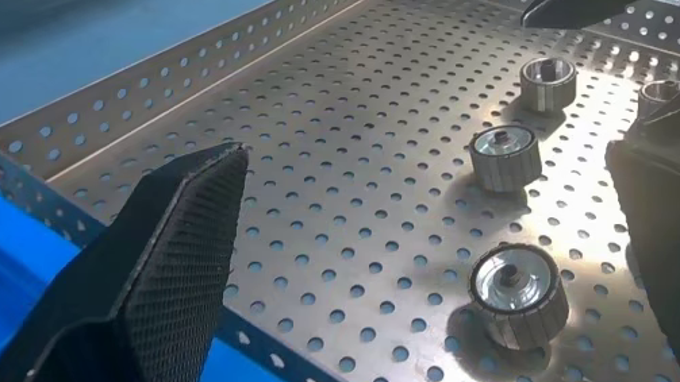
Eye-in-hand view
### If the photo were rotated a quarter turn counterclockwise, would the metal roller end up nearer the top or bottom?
top

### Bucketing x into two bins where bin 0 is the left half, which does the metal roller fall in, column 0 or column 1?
column 1

